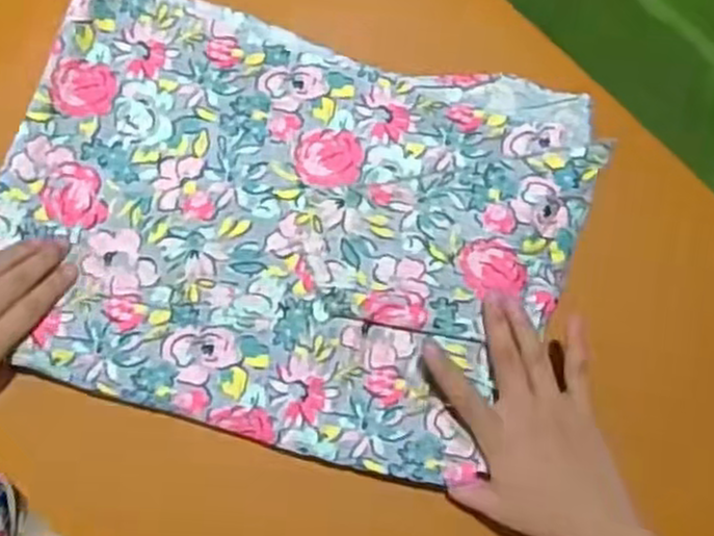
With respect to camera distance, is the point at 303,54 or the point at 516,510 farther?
the point at 303,54

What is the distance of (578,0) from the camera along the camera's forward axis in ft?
3.462

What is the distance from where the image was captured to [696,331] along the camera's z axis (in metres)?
0.668

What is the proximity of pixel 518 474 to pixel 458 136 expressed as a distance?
0.735 feet

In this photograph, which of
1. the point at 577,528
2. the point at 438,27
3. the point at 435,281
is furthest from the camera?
the point at 438,27

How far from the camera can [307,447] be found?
50.0 cm

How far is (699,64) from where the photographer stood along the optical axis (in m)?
1.013

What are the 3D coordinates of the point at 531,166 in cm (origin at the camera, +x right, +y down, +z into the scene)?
(11.7, -6.9, 54.0)

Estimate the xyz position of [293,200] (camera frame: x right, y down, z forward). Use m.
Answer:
(-0.043, -0.046, 0.530)

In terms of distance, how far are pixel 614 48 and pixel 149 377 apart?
84.3 centimetres

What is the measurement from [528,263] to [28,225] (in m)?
0.329

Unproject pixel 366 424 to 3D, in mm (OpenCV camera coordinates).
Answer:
(5, 99, 505)

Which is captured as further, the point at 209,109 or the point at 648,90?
the point at 648,90

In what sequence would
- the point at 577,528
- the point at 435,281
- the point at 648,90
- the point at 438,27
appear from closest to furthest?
the point at 577,528
the point at 435,281
the point at 438,27
the point at 648,90

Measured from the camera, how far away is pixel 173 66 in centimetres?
54.0

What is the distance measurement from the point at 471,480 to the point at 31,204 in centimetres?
33.2

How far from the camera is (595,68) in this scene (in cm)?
112.0

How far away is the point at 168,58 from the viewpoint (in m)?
0.541

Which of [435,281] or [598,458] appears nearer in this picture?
[598,458]

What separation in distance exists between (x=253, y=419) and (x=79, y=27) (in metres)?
0.291

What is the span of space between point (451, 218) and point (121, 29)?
26.6 centimetres

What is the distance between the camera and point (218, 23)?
1.825 feet

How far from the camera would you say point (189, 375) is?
0.492 meters
